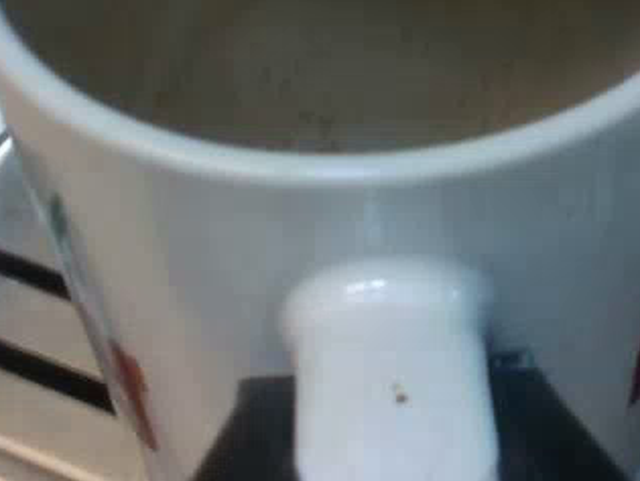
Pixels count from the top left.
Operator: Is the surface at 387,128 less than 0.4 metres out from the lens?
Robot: yes
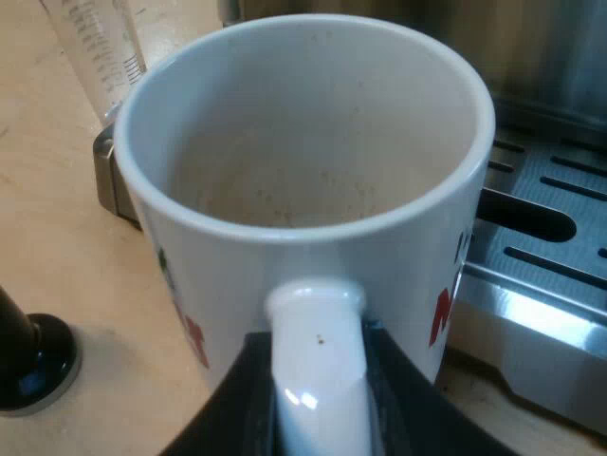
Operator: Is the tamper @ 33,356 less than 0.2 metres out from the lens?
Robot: no
